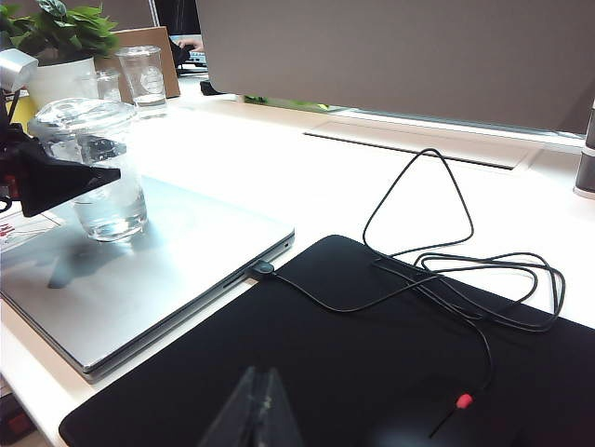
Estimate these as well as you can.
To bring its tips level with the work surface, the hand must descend 6.2 inches.
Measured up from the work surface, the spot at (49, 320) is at 0.7 inches.
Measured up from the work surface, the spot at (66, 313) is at 0.7 inches.
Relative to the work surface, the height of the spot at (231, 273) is 0.8 inches.
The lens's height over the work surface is 9.2 inches.
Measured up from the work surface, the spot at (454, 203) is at 0.0 inches.
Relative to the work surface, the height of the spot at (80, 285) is 0.8 inches.
